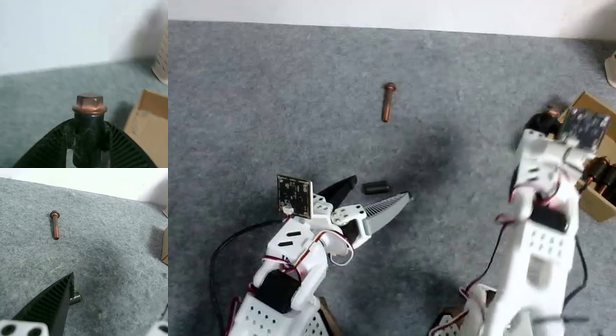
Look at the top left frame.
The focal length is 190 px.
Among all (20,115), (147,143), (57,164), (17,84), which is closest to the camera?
(57,164)

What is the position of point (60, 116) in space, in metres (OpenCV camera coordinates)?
(-0.040, 0.057, 0.330)

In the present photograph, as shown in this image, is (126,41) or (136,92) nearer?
(136,92)

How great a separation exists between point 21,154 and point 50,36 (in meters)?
0.228

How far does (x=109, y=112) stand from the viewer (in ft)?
1.102

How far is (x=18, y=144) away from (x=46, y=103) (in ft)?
0.297

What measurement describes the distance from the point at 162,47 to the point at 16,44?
298mm

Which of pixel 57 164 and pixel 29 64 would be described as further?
pixel 29 64

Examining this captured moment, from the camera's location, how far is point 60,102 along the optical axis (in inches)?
14.03

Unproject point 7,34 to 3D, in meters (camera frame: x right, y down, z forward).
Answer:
(-0.145, -0.093, 0.371)

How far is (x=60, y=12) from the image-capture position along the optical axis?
0.362 meters

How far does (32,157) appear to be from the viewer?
87mm

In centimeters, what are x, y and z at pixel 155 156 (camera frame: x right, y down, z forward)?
(10.6, 10.7, 26.6)

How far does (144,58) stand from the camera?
0.474 m

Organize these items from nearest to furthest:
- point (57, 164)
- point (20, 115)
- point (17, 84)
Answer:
1. point (57, 164)
2. point (20, 115)
3. point (17, 84)

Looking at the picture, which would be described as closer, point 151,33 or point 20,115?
point 20,115

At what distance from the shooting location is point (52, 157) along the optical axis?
0.294ft

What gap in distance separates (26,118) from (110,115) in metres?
0.144

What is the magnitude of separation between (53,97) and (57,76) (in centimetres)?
6.8

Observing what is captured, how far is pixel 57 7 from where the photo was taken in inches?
14.01

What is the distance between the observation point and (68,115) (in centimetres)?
33.3

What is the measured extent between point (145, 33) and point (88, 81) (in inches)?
6.95

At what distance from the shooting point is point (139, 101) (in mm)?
300
